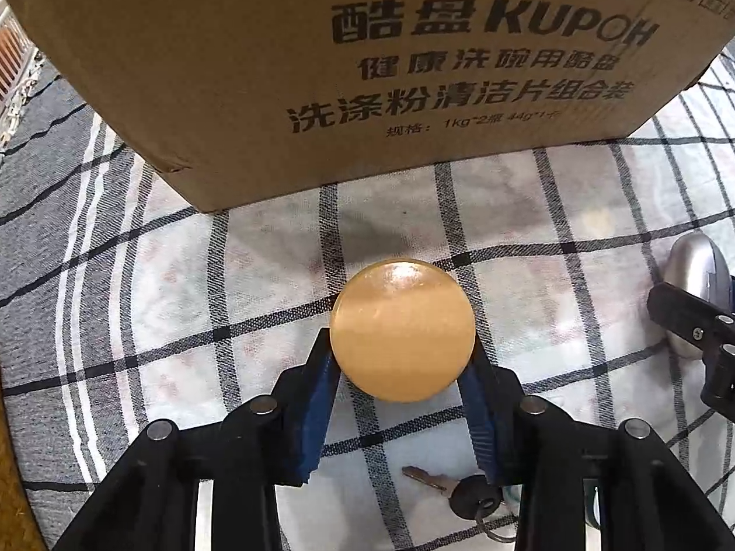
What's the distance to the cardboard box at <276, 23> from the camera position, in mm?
I'd say 62 mm.
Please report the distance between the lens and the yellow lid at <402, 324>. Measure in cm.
The depth is 9.5 cm.
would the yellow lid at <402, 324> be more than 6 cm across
Nope.
